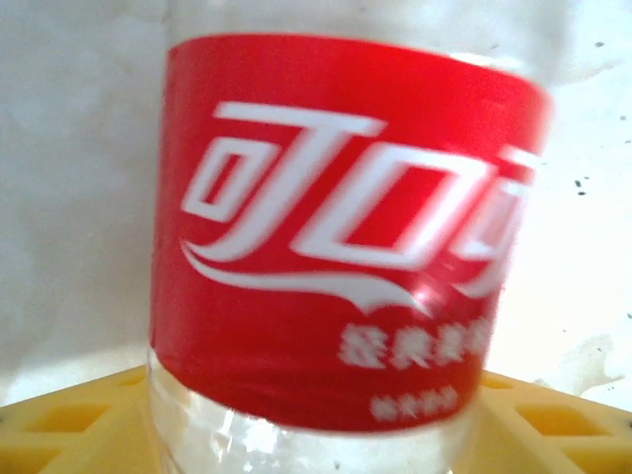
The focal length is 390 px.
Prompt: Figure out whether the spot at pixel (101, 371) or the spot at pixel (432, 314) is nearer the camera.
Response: spot at pixel (432, 314)

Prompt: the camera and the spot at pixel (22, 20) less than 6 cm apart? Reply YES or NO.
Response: NO

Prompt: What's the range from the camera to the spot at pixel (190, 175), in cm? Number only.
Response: 6.9

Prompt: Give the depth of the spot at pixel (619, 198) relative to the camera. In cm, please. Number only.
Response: 12.7

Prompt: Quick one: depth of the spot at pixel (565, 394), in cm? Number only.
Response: 7.3

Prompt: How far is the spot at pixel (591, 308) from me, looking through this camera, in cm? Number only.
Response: 13.6

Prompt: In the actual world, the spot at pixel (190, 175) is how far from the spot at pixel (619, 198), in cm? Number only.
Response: 13.6

